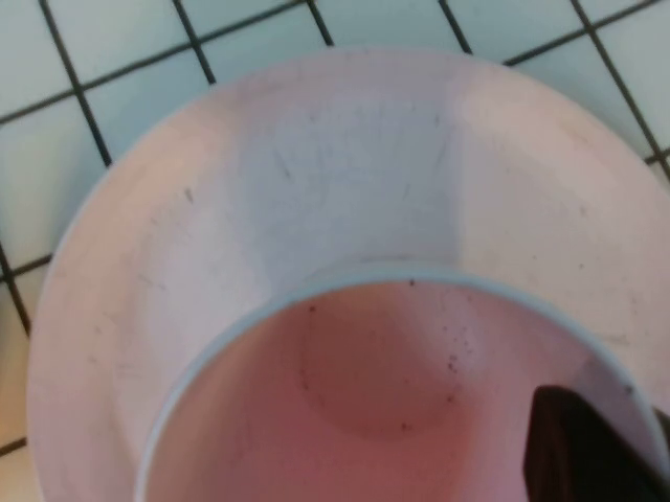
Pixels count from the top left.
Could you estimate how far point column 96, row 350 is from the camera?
8.7in.
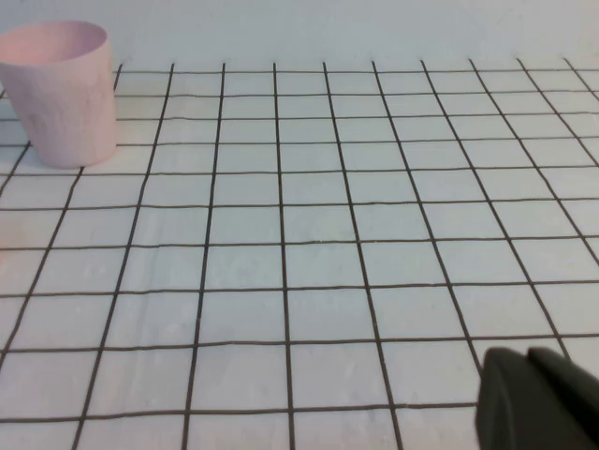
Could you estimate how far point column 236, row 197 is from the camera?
16.4in.
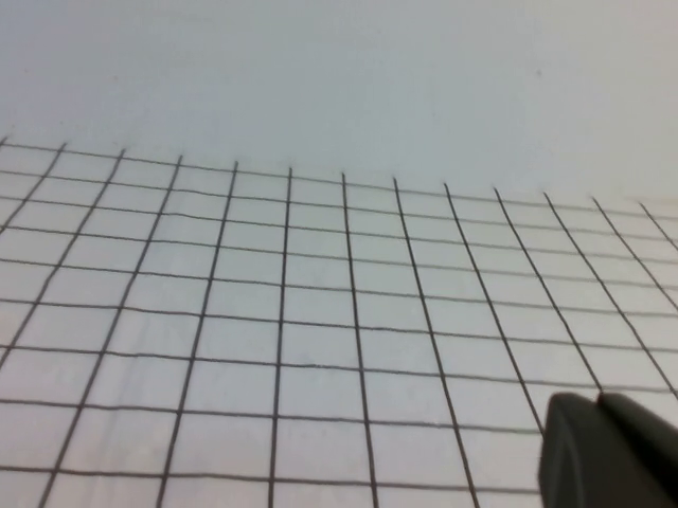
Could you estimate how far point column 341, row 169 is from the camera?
23.9in.
